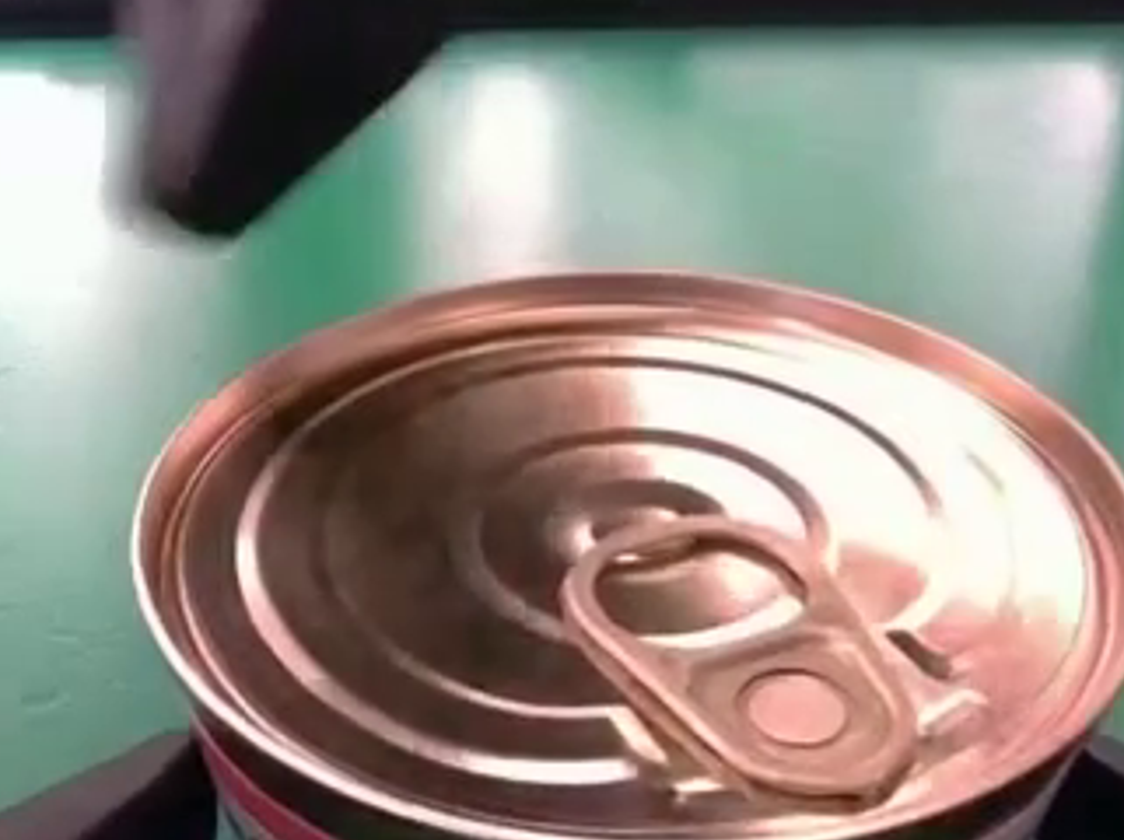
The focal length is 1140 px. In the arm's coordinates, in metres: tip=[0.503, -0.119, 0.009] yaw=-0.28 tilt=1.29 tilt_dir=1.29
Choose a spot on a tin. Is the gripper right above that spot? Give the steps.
Tin: at (646, 575)
Going straight down, the gripper lands at: (638, 788)
Gap right in the picture ≈ -0.001 m
Gap up in the picture ≈ -0.005 m (measured in the arm's xy plane; from this camera angle, the point appears above the landing spot)
Picture right, in the arm's axes = (cos(yaw), sin(yaw)) = (cos(-0.28), sin(-0.28)) = (0.961, -0.276)
Picture up, in the arm's axes = (-sin(yaw), cos(yaw)) = (0.276, 0.961)
Move = gap right · picture right + gap up · picture up = -0.001 · (0.961, -0.276) + (-0.005) · (0.276, 0.961) = (-0.002, -0.005) m
New position = tip + move = (0.503, -0.119) + (-0.002, -0.005) = (0.501, -0.124) m
Distance to move = √((-0.002)² + (-0.005)²) = 0.005 m
Lined up (within 0.02 m)? 0.005 < 0.02, so yes
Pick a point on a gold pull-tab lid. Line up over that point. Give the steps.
Gold pull-tab lid: at (779, 705)
Going straight down, the gripper lands at: (638, 788)
Gap right in the picture ≈ 0.007 m
Gap up in the picture ≈ -0.020 m (measured in the arm's xy plane; from this camera angle, the point appears above the landing spot)
Picture right, in the arm's axes = (cos(yaw), sin(yaw)) = (cos(-0.28), sin(-0.28)) = (0.961, -0.276)
Picture up, in the arm's axes = (-sin(yaw), cos(yaw)) = (0.276, 0.961)
Move = gap right · picture right + gap up · picture up = 0.007 · (0.961, -0.276) + (-0.020) · (0.276, 0.961) = (0.001, -0.021) m
New position = tip + move = (0.503, -0.119) + (0.001, -0.021) = (0.504, -0.140) m
Distance to move = √(0.001² + (-0.021)²) = 0.021 m
Lined up already (within 0.02 m)? 0.021 ≥ 0.02, so no
